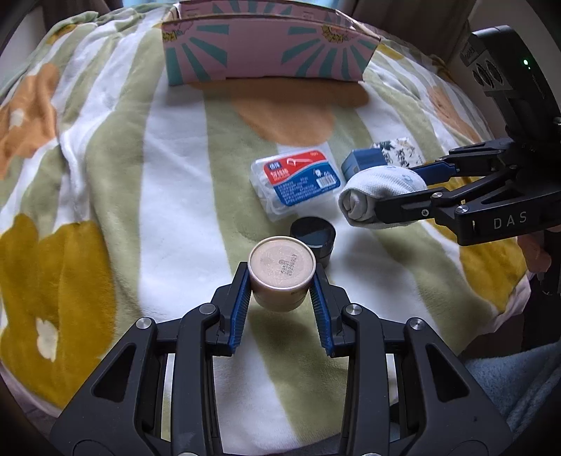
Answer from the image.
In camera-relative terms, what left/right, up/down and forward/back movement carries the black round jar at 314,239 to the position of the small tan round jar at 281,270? 24 millimetres left / 10 millimetres down / 50 millimetres back
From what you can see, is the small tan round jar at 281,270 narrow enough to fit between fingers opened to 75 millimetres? yes
